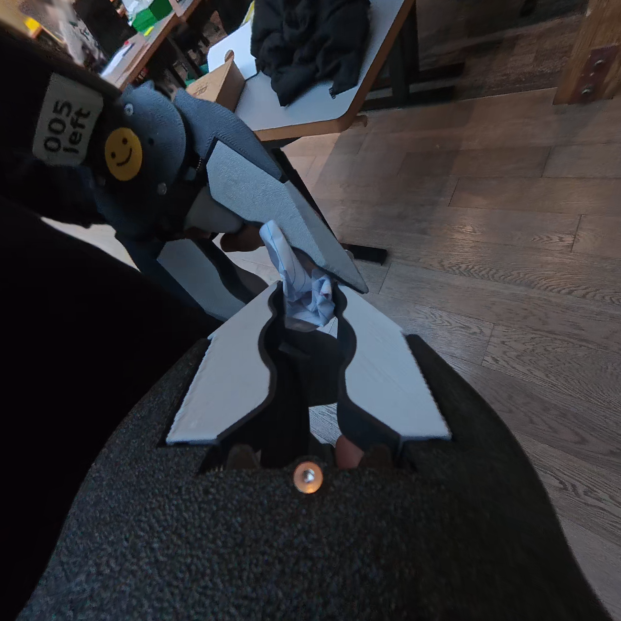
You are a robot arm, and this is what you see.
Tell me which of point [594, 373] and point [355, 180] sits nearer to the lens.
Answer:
point [594, 373]
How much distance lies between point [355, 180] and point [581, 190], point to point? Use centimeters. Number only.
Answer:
97.1
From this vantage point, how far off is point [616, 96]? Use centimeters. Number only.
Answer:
104.9
